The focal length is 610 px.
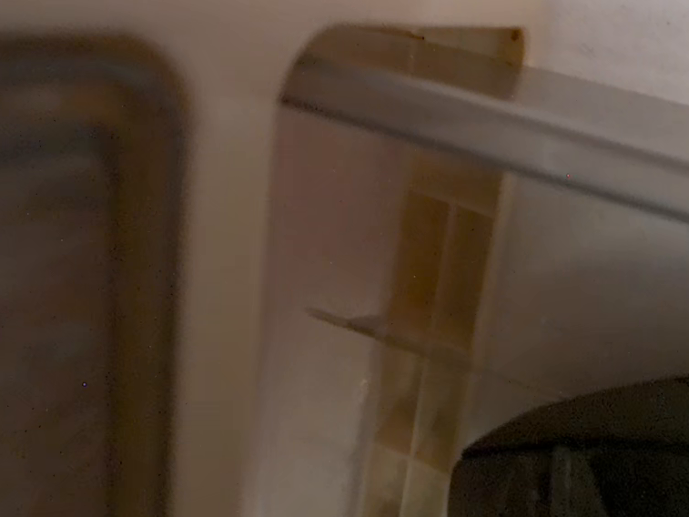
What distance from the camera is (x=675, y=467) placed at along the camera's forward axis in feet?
0.282

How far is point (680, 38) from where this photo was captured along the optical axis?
0.325ft

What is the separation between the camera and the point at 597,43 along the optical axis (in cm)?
10.8

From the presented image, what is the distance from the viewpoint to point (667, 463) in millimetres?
86
